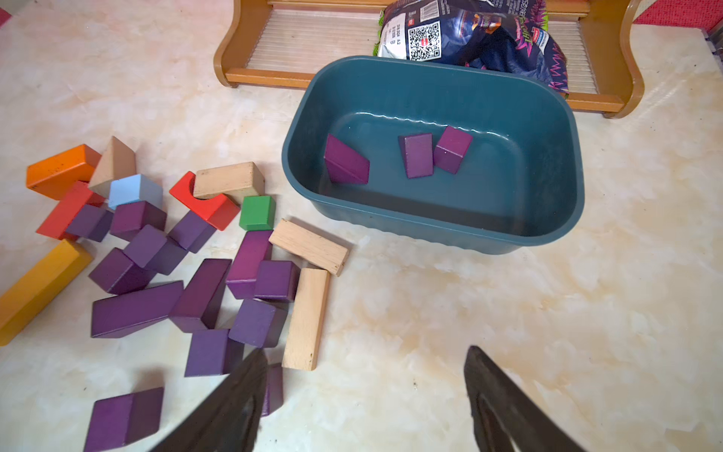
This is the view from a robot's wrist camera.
Looking at the purple cube near (453, 145), how wide is it?
Answer: 2.9 cm
Judging from the image, how far is the purple cube near (453, 145) from the shallow teal plastic bin near (510, 203)?
Answer: 8.2 cm
how far away is the purple cube near (453, 145) from the camera in this shot
Answer: 26.1 cm
What is the depth value of the shallow teal plastic bin?
Answer: 26.2 cm
